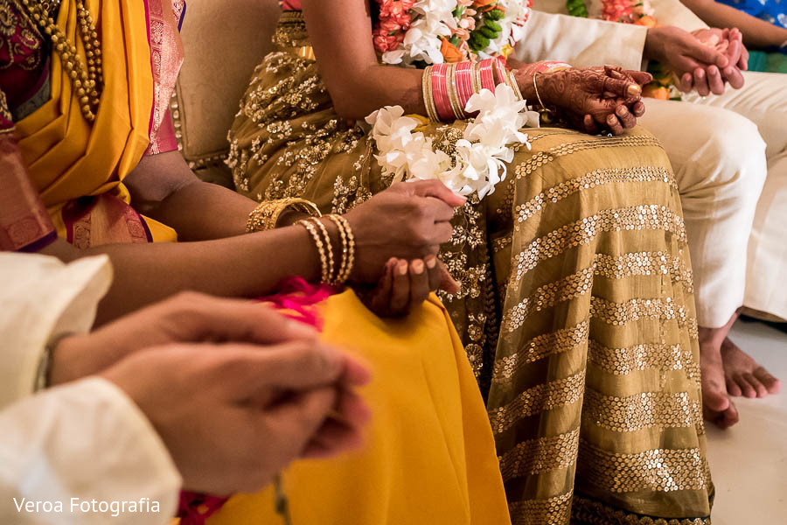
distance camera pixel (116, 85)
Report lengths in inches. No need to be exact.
29 in
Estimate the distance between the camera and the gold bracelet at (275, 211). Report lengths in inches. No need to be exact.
32 in
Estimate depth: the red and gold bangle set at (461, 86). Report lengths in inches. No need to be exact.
37 in
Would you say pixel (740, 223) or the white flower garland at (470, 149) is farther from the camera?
Pixel (740, 223)
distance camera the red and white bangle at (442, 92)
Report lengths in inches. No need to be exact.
37 in
